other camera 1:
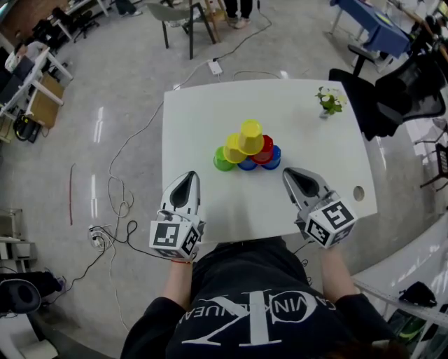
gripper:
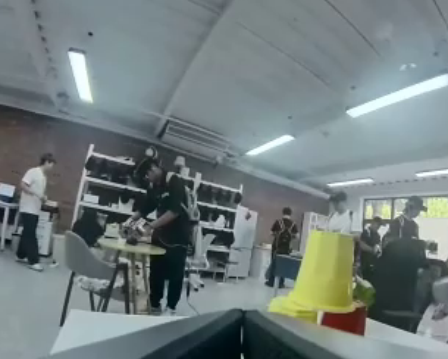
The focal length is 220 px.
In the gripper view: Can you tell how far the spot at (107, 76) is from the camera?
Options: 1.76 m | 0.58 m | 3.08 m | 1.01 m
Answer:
3.08 m
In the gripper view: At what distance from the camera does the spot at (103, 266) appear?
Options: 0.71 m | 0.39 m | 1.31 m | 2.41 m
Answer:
1.31 m
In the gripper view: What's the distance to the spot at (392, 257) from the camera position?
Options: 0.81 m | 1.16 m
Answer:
1.16 m
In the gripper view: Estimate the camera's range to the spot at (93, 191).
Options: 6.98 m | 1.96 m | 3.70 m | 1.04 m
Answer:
3.70 m
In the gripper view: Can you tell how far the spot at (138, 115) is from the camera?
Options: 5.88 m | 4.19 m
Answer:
4.19 m
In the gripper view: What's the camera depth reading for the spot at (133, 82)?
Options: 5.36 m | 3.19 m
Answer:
3.19 m
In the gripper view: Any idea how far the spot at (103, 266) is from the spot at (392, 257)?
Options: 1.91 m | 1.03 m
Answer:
1.91 m
